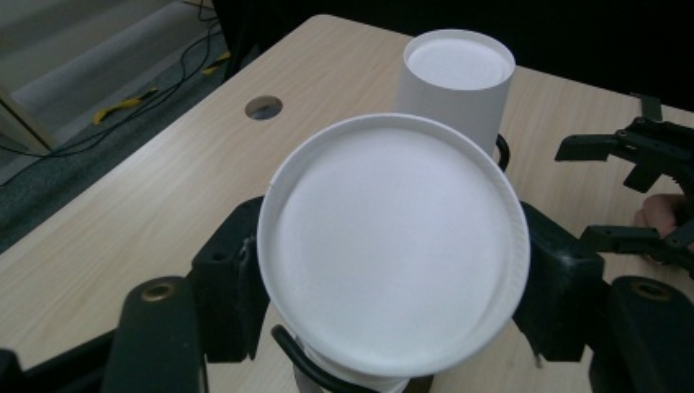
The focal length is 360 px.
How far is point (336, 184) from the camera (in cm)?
7.7
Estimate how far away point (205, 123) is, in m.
0.451
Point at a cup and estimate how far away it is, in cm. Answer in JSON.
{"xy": [459, 64], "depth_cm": 17.1}
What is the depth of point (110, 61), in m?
1.597
